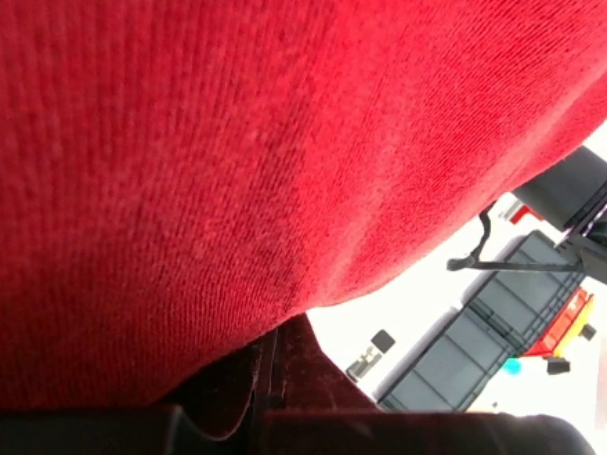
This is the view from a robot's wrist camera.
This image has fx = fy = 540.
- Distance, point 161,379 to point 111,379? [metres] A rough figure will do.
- 0.01 metres
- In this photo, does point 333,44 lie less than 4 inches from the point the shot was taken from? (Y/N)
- Y
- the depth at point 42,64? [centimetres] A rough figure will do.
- 4 centimetres
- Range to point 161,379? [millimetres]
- 85 millimetres
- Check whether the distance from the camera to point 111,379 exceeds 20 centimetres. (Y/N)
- N
